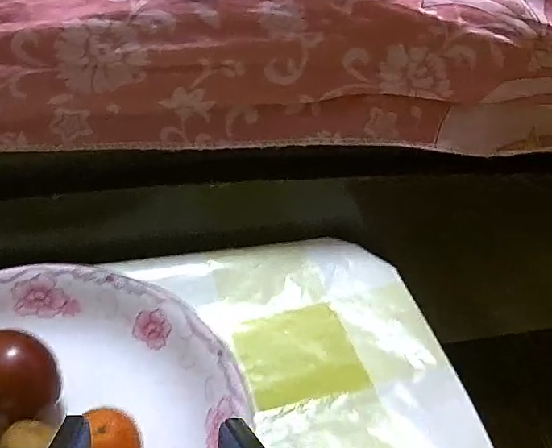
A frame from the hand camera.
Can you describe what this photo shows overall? A white plate with pink flowers and a patterned rim sits at the lower left, holding a shiny dark red round item, an orange one and a yellowish-brown one. It rests on a surface with a pale green and white checked covering. Behind it is a dark area, and pink fabric with a floral pattern runs across the top.
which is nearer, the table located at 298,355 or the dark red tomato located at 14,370 dark red tomato
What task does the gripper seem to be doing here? It seems to be reaching toward the round, fruit-like items on the plate, perhaps to pick one up or after putting one down.
